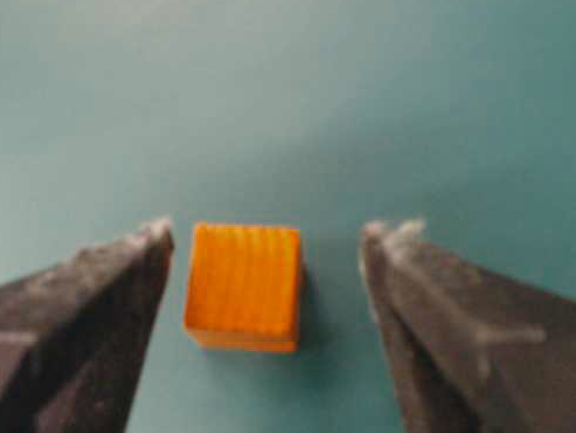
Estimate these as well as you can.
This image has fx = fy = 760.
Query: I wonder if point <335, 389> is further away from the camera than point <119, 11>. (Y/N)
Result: N.
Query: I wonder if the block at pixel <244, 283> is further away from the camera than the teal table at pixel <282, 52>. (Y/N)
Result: N.
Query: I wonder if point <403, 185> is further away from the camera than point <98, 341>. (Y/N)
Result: Y.
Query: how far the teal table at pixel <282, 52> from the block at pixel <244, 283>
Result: 74 millimetres.
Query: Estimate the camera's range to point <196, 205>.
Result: 177 millimetres.
